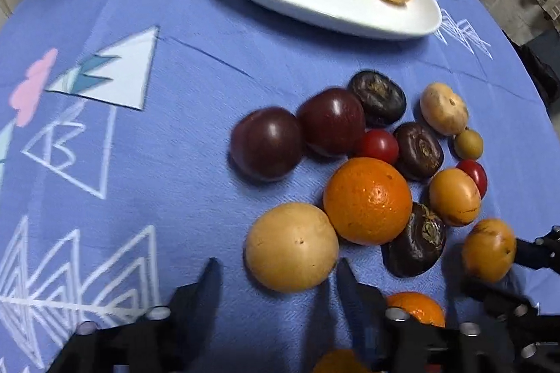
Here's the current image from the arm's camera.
Q: Which way should the big orange at pixel 367,201 slide to get closer to the centre of the photo, right or left?
A: left
Q: To tow the big orange at pixel 367,201 further from the centre of the photo, which side of it should the rope be tied to, left or right?
A: right
